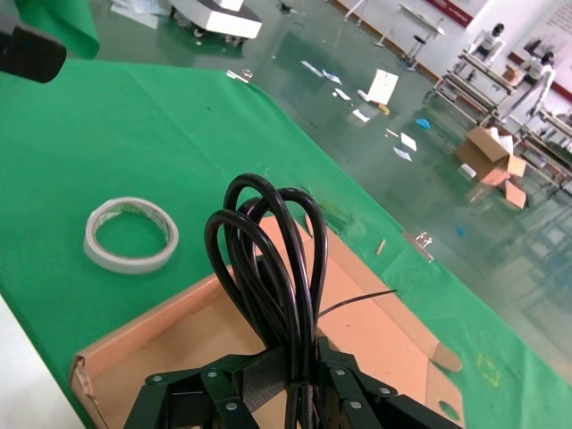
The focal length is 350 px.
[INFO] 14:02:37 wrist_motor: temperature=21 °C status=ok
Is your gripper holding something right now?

Yes, the gripper is holding something.

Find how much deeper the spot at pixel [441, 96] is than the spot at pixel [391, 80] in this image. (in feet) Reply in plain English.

Looks like 7.7 ft.

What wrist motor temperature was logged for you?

21 °C

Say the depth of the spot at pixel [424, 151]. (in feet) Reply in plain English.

Approximately 12.0 ft.

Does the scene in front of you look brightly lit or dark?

Brightly lit

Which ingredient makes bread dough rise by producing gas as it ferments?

Yeast

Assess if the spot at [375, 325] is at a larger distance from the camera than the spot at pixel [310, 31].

no

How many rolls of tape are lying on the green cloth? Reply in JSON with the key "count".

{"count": 1}

